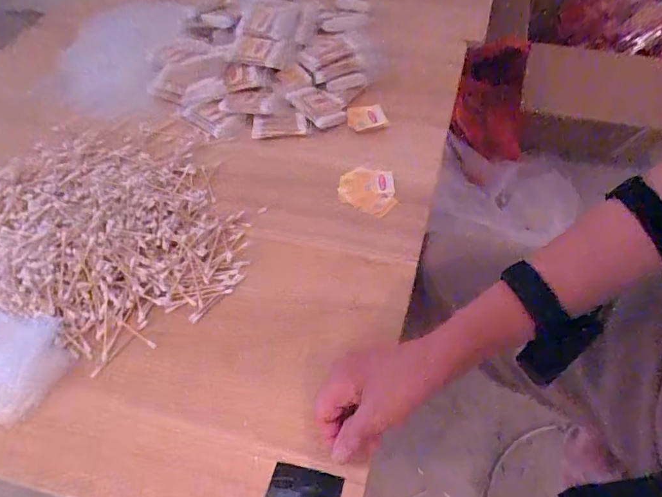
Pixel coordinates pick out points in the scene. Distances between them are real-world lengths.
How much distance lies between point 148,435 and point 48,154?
1.346 ft

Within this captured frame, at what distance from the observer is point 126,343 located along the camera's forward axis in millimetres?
477

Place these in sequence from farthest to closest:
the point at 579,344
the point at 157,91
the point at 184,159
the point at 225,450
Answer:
1. the point at 157,91
2. the point at 184,159
3. the point at 225,450
4. the point at 579,344

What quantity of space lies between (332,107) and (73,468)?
0.516 meters

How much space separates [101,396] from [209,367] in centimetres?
10.0

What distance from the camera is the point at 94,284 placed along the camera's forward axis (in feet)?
1.614

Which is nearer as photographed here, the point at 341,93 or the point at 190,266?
the point at 190,266

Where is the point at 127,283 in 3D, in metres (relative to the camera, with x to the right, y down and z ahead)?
(-0.209, 0.037, 0.496)

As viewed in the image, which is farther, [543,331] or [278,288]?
[278,288]

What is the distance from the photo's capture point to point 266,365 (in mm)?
448

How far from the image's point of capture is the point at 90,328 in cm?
48.4

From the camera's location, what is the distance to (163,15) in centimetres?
79.1

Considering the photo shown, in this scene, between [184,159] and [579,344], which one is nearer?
[579,344]

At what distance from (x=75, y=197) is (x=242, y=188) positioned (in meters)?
0.184

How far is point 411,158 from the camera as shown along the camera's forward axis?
2.012 feet

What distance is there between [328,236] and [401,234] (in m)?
0.087

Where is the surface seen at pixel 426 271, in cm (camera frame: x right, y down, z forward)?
(10.5, 2.6, 49.7)

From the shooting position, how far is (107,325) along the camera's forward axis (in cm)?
48.6

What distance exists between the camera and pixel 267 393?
17.00 inches

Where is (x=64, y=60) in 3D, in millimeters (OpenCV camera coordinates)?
(-420, -297, 783)

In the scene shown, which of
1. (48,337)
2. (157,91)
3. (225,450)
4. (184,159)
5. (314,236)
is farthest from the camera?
(157,91)

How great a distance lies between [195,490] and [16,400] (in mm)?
189

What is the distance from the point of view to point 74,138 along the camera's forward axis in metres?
0.672
